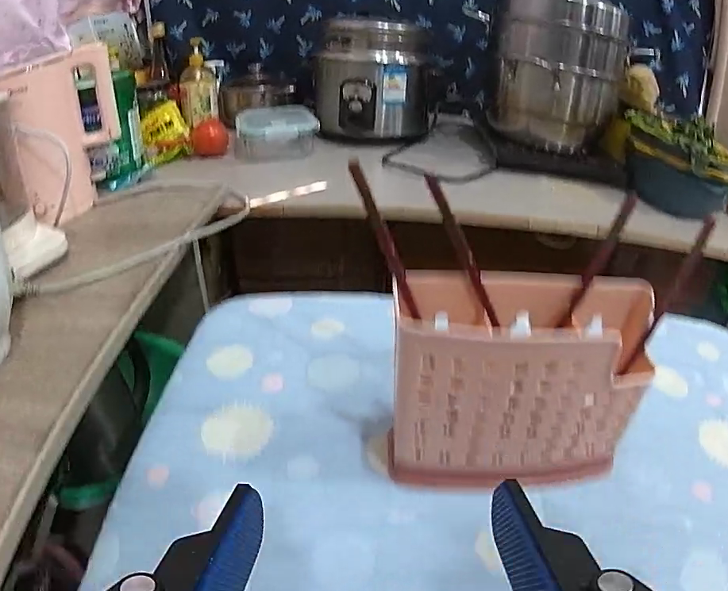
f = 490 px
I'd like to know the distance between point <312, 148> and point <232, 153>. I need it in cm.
16.0 cm
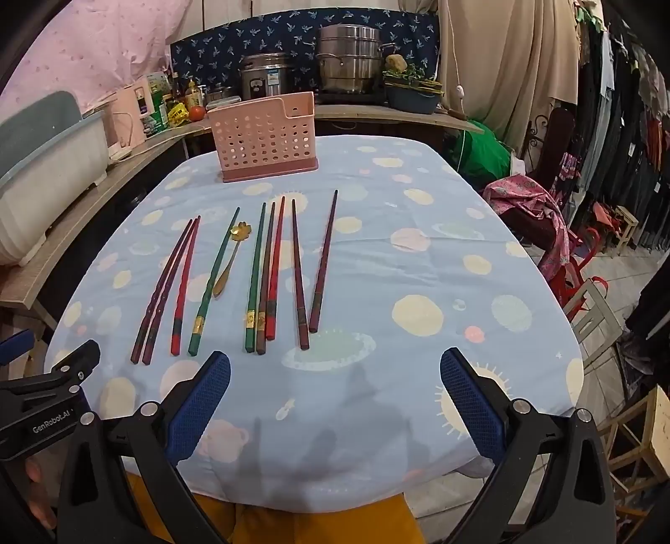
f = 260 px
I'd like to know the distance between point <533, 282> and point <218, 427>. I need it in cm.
35.6 cm
